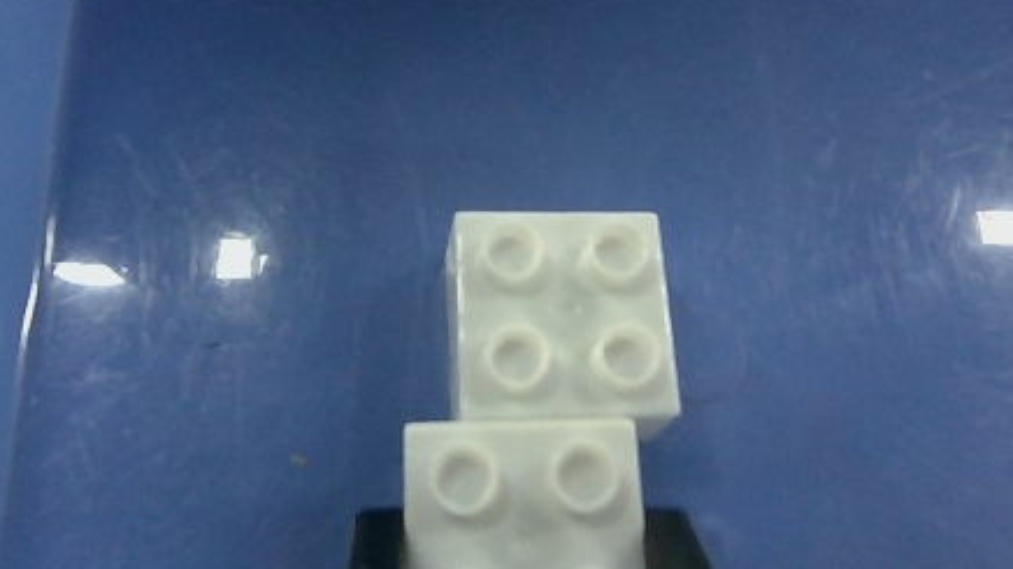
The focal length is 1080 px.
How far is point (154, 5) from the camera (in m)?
0.200
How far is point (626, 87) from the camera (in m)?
0.200
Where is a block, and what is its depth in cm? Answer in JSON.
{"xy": [521, 507], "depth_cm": 14.7}
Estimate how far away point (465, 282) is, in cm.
16.1
